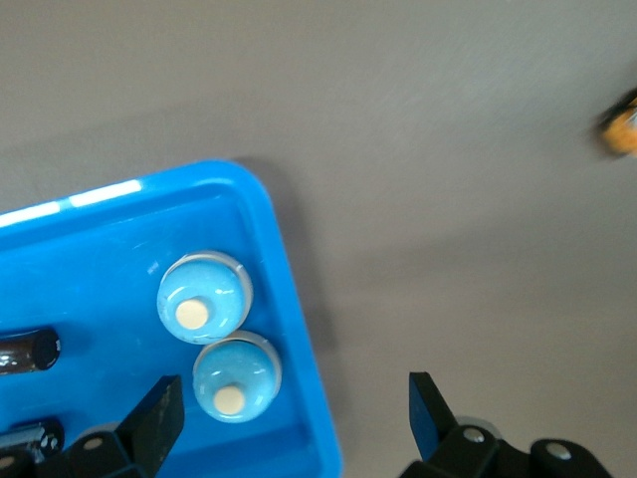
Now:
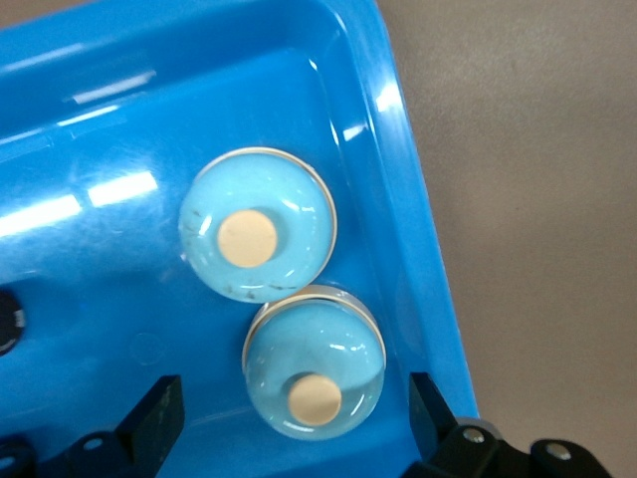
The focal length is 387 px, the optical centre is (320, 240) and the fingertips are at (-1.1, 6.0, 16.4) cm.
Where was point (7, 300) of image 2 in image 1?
[51, 334]
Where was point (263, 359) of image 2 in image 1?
[204, 375]
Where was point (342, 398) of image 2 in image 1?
[247, 399]
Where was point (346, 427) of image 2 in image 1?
[251, 415]
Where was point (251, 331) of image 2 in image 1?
[198, 358]
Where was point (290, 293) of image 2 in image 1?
[218, 339]
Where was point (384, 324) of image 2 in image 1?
[282, 352]
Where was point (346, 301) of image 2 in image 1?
[254, 341]
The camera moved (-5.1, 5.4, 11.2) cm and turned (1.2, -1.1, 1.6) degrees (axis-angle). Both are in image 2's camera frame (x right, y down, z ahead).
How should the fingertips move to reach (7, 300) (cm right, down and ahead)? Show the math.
In image 1: (51, 334)
Lens distortion: small
With the camera's turn undone = (51, 334) rotated by (-1.2, 1.1, -1.6) degrees = (63, 349)
Shift in x = 63 − 7 = 56 px
Pixels from centre = 63 − 320 = -257 px
Depth = (focal length × move right − pixels from centre × move ahead) / shift = (387 × (-5.1) − (-257) × 11.2) / 56 = (-1973.7 − (-2878.4)) / 56 = 904.7 / 56 = 16.2 cm
Right of the camera ≈ -13.3 cm
Down from the camera ≈ 2.5 cm
From the fingertips = (right, down, depth) − fingertips = (-13.3, 2.5, 16.2) − (-1.1, 6.0, 16.4) = (-12.2, -3.5, -0.2) cm
Between the fingers? no
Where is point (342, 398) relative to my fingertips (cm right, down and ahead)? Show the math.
In image 1: (247, 399)
Lens distortion: small
With the camera's turn undone = (247, 399) rotated by (-1.2, 1.1, -1.6) degrees = (259, 410)
Shift in x = 259 − 342 = -83 px
Pixels from centre = 259 − 320 = -61 px
Depth = (focal length × move right − pixels from centre × move ahead) / shift = (387 × (-5.1) − (-61) × 11.2) / (-83) = (-1973.7 − (-683.2)) / (-83) = -1290.5 / (-83) = 15.5 cm
Right of the camera = (x − centre x) × depth / focal length = (342 − 320) × 15.5 / 387 = 0.9 cm
Down from the camera = (y − centre y) × depth / focal length = (398 − 240) × 15.5 / 387 = 6.3 cm
From the fingertips = (right, down, depth) − fingertips = (0.9, 6.3, 15.5) − (-1.1, 6.0, 16.4) = (2.0, 0.3, -0.9) cm
Between the fingers? yes
